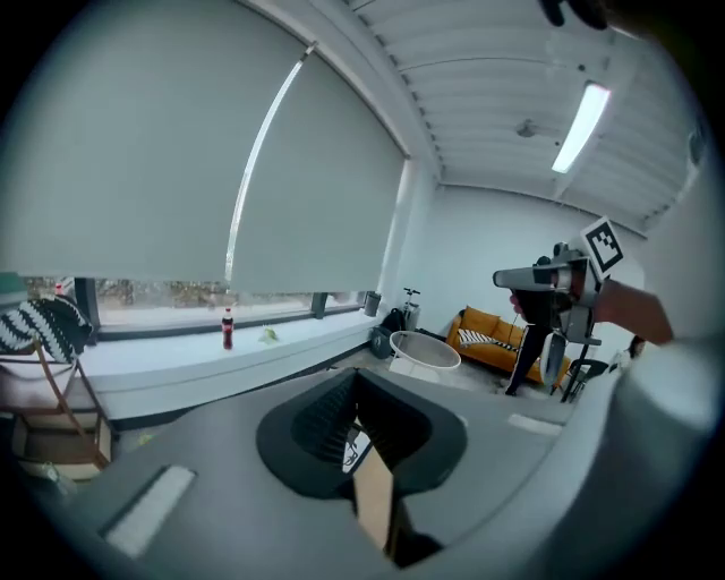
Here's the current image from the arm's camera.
- Depth estimate for the spot at <472, 162>, please. In meters, please. Roughly is fine.
- Roughly 1.9m.
- Checking: how far is the spot at <444, 312> from my camera right now? In meters, please. Roughly is fine.
- That's 2.7m.
- Which is closer: the spot at <472, 314>, the spot at <307, 264>?
- The spot at <307, 264> is closest.
- So how far away from us is the spot at <235, 244> in this picture? In meters, please. Roughly is fine.
- It's about 0.8m away.
- How far does the camera sit from the spot at <271, 168>? In meters, please. Roughly is fine.
- Estimated at 0.8m.
- Checking: how far is the spot at <222, 173> from my camera right now? In meters, please. Roughly is fine.
- It's roughly 0.6m from the lens.
